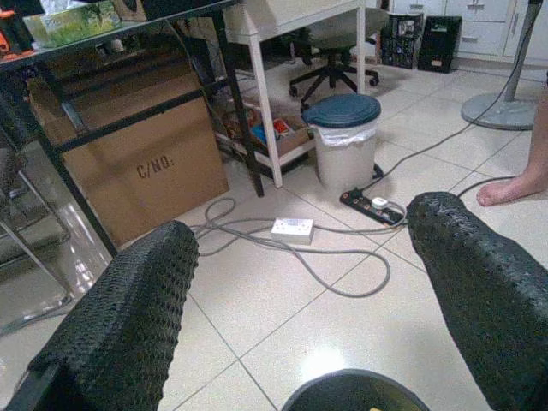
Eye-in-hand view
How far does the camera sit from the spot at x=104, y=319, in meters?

about 0.061 m

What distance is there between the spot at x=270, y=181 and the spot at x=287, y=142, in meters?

about 0.184 m

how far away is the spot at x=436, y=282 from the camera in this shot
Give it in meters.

about 0.086 m

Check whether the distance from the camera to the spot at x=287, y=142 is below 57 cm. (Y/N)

N

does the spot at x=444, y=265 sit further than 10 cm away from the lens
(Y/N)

N

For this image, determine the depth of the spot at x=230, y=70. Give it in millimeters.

about 1129 mm

